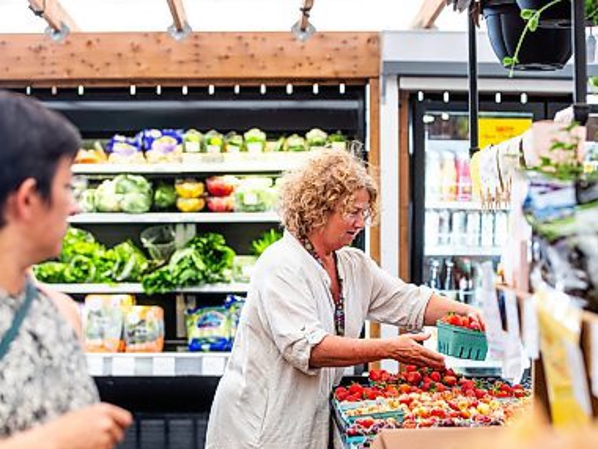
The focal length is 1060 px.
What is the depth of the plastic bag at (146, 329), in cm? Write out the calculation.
Edges: (144, 305), (144, 352)
Physical size ≈ 27.6 cm
Size in the image = 352 - 305 = 47 px
Distance = focal length × physical size / size in the image = 1060 × 27.6 / 47 = 622.5 cm
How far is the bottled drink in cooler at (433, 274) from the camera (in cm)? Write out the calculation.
Edges: (434, 258), (434, 289)
Physical size ≈ 18.6 cm
Size in the image = 289 - 258 = 31 px
Distance = focal length × physical size / size in the image = 1060 × 18.6 / 31 = 636.0 cm
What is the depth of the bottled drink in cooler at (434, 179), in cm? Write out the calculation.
Edges: (433, 150), (433, 202)
Physical size ≈ 31.4 cm
Size in the image = 202 - 150 = 52 px
Distance = focal length × physical size / size in the image = 1060 × 31.4 / 52 = 640.1 cm
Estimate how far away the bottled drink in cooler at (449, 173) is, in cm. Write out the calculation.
Edges: (449, 151), (449, 201)
Physical size ≈ 30.2 cm
Size in the image = 201 - 151 = 50 px
Distance = focal length × physical size / size in the image = 1060 × 30.2 / 50 = 640.2 cm
